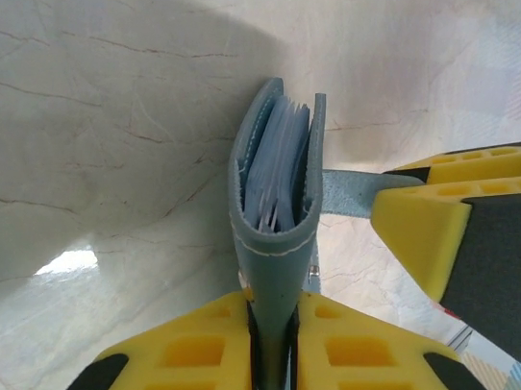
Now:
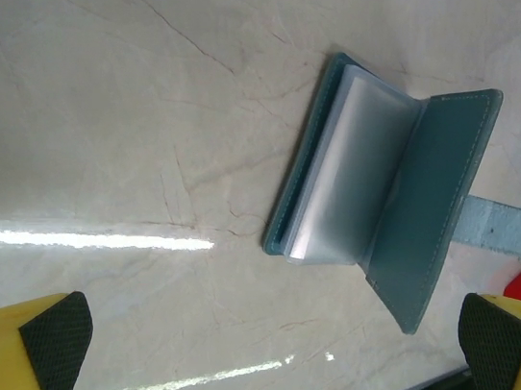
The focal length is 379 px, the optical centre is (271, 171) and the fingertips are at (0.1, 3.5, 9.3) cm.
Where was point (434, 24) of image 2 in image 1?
[372, 62]
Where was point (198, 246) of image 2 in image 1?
out of view
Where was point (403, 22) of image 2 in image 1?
[335, 66]
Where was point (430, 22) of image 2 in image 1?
[367, 61]
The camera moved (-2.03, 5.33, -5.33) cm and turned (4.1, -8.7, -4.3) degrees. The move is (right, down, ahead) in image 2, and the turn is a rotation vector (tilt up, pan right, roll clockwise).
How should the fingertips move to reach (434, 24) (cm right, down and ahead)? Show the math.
Same point in image 1: (372, 62)
Lens distortion: small
Without the rotation = (372, 62) rotated by (-4.1, 8.7, 4.3) degrees = (442, 96)
Disparity in y = 96 - 24 = 72 px
Pixels from centre = 96 - 171 = -75 px
Depth = (focal length × move down - pixels from centre × move ahead) / disparity = (379 × 5.33 - (-75) × (-5.33)) / 72 = (2020.07 - 399.75) / 72 = 1620.32 / 72 = 22.5 cm
Right of the camera = (x - centre x) × depth / focal length = (434 - 271) × 22.5 / 379 = 9.7 cm
Down from the camera = (y - centre y) × depth / focal length = (24 - 171) × 22.5 / 379 = -8.7 cm
From the fingertips = (right, down, depth) - fingertips = (9.7, -8.7, 22.5) - (0.1, 3.5, 9.3) = (9.6, -12.2, 13.2) cm
Between the fingers? no
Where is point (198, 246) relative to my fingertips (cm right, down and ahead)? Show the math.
Same point in image 1: out of view, so can't triangulate
Depth by eye ≈ 16.8 cm
Right of the camera = (x - centre x) × depth / focal length = (198 - 271) × 16.8 / 379 = -3.2 cm
Down from the camera = (y - centre y) × depth / focal length = (246 - 171) × 16.8 / 379 = 3.3 cm
From the fingertips = (right, down, depth) - fingertips = (-3.2, 3.3, 16.8) - (0.1, 3.5, 9.3) = (-3.3, -0.2, 7.5) cm
Between the fingers? no
